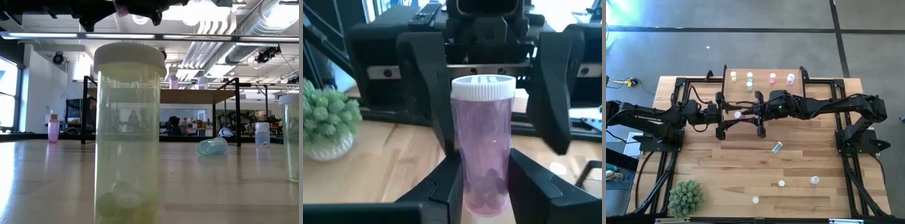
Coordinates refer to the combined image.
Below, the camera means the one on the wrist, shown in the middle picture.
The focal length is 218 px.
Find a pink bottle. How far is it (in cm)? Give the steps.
Position in the image: (482, 144)
Edge pixels: (458, 143), (510, 146)
Apparent span = sqrt((510 - 458)^2 + (146 - 143)^2) = 52 px
Real span: about 2.3 cm
Distance from the camera = focal length * real span / apparent span = 218 * 2.3 / 52 = 9.6 cm
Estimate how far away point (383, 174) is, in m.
0.428
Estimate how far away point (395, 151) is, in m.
0.475
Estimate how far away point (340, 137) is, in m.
0.403
